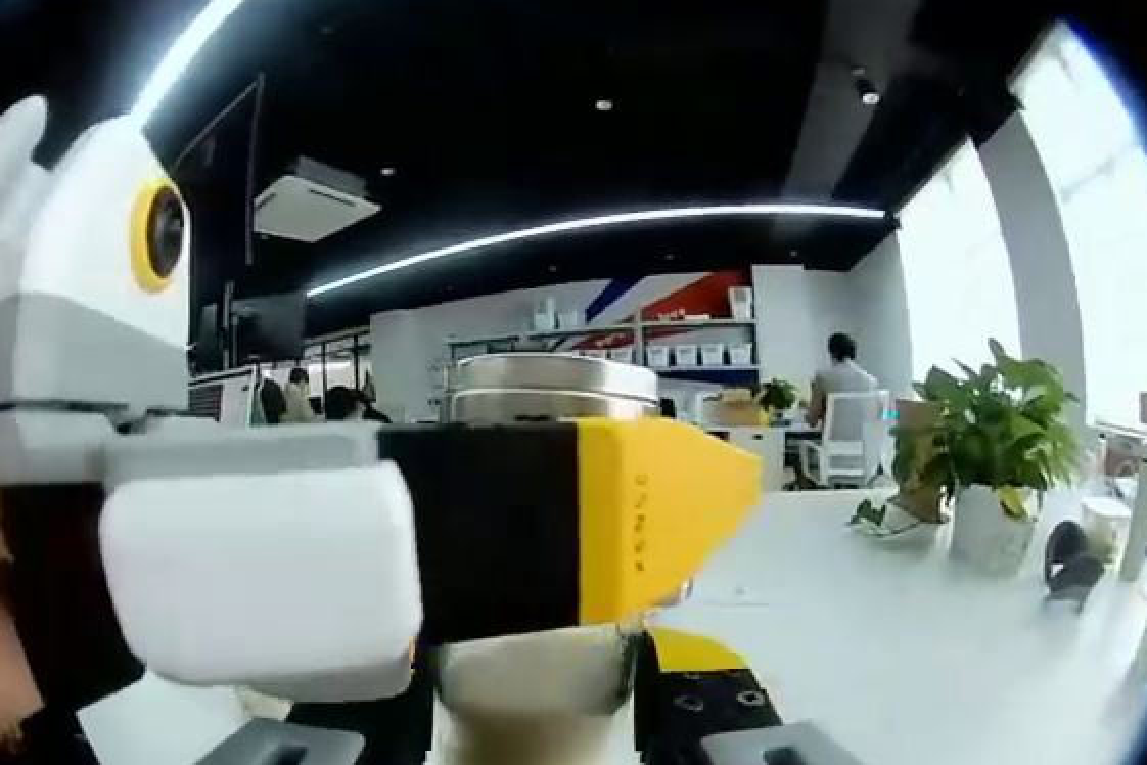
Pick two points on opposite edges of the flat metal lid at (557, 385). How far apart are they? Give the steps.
Actual span ~ 4.4 cm
Endpoints: (447, 391), (657, 381)
Span in pixels = sqrt((657 - 447)**2 + (391 - 381)**2) = 210 px
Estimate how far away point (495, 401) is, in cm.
8.1
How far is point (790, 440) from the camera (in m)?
2.576
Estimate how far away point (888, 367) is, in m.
3.234
